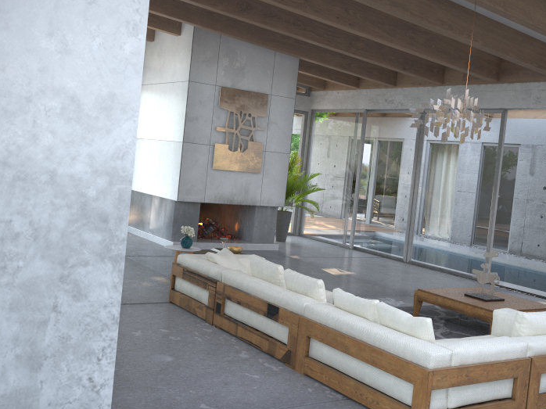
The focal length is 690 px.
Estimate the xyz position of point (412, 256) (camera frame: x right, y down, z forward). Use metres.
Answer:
(2.47, 0.91, 12.18)

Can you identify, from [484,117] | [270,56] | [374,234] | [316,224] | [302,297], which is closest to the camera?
[302,297]

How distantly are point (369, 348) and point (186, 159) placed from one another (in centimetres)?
701

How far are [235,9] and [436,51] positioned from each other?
292 cm

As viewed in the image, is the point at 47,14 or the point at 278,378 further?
the point at 278,378

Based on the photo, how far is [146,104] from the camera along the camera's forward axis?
40.7 ft

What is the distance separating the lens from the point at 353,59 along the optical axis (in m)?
11.9

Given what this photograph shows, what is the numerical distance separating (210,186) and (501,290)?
483 cm

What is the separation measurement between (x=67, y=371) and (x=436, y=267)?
10.2 metres

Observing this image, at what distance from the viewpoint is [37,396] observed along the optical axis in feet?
6.64

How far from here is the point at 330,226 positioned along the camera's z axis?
1409cm

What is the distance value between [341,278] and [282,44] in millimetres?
3920

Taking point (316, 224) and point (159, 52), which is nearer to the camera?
point (159, 52)

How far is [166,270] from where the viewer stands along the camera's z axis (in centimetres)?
920

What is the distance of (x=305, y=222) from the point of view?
14838 millimetres

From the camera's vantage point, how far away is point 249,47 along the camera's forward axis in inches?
453

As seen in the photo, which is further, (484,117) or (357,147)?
(357,147)

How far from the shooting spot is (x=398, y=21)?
9318mm

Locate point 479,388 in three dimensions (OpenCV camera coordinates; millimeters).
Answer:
(1339, 1189, 4455)

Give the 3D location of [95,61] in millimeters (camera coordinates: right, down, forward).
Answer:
(-505, -409, 2002)

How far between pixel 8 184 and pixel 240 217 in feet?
34.7

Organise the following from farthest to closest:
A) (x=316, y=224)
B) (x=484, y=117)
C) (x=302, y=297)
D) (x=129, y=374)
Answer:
(x=316, y=224) > (x=484, y=117) > (x=302, y=297) > (x=129, y=374)

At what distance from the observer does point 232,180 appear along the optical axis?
11607mm
